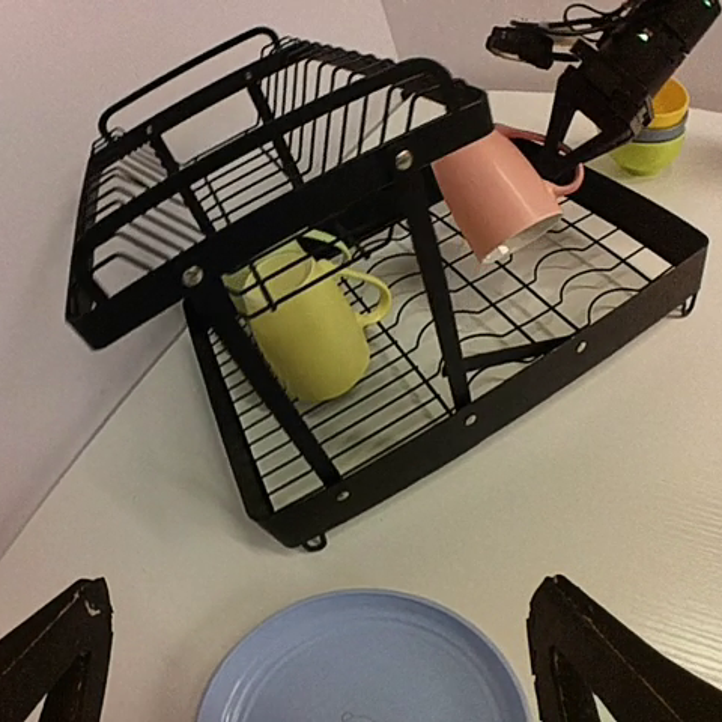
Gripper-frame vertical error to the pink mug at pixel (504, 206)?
Up by 34 mm
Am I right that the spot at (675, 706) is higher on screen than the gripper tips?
No
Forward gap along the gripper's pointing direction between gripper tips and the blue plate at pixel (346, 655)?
111 mm
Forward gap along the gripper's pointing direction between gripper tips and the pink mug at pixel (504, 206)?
307 mm
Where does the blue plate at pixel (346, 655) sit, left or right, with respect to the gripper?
Right
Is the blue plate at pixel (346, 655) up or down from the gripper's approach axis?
Down
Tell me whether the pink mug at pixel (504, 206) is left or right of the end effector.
Right
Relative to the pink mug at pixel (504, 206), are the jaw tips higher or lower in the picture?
Lower
